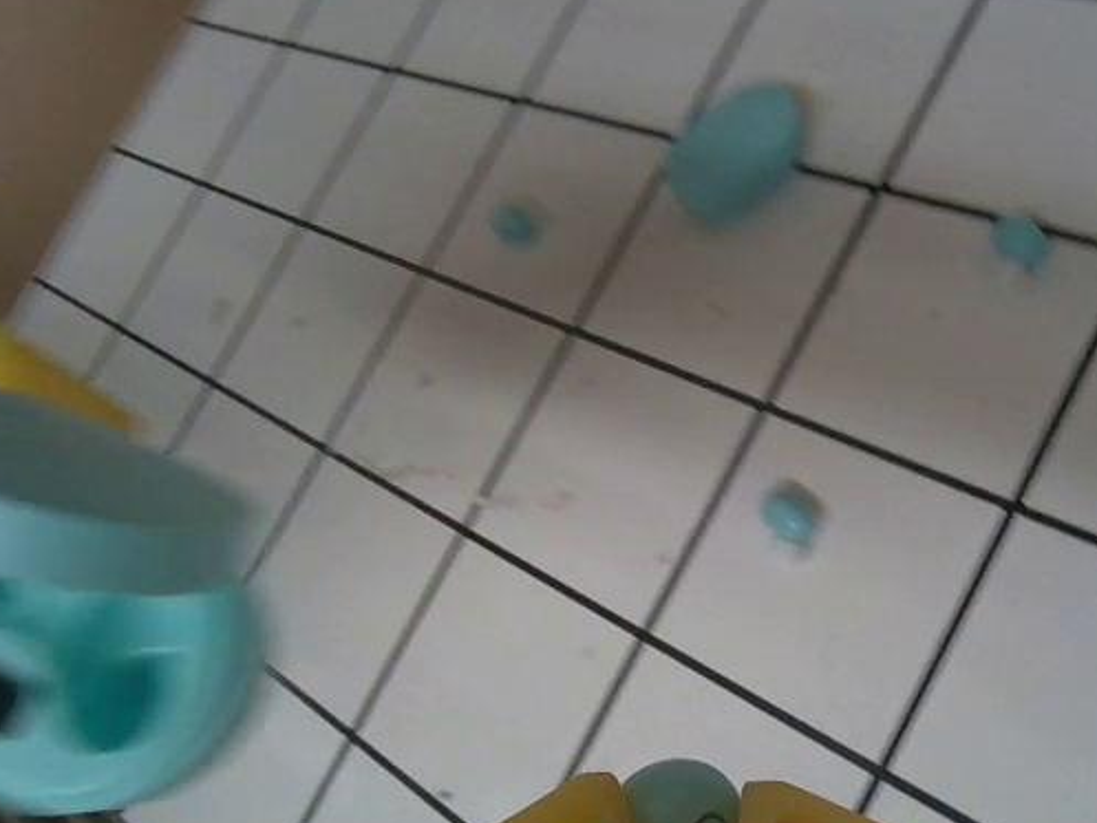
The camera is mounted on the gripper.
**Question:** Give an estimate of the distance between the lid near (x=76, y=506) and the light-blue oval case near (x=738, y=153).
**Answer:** My estimate is 0.309 m.

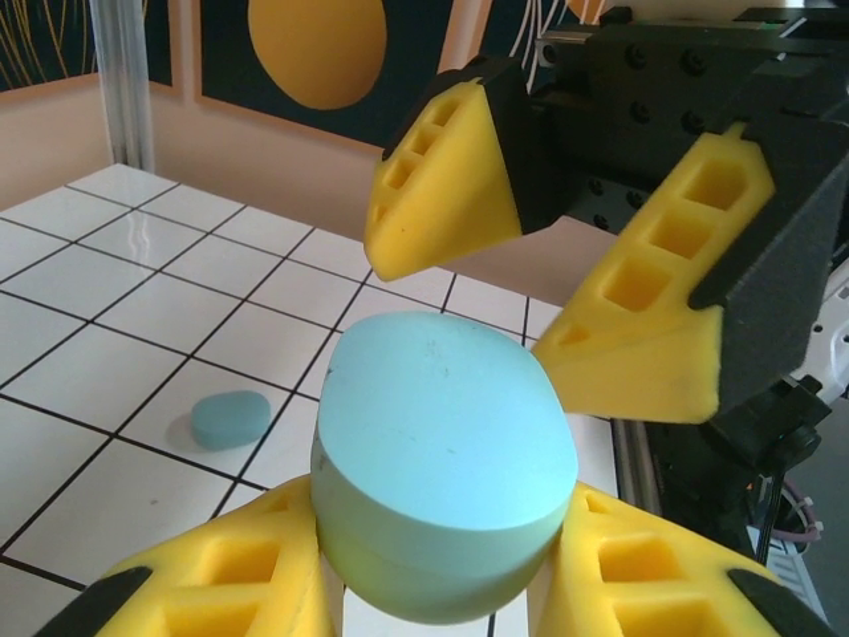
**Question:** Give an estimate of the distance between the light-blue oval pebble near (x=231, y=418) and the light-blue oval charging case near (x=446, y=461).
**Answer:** My estimate is 0.371 m.

